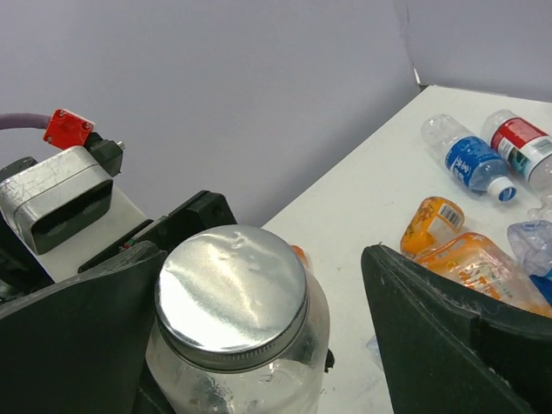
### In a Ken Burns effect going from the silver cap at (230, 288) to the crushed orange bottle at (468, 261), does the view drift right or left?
right

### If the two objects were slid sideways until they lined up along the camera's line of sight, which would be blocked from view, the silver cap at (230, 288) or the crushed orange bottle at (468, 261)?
the crushed orange bottle

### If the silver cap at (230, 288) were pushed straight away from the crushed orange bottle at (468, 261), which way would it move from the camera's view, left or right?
left

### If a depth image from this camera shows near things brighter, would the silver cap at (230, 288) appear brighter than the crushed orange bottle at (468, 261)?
yes

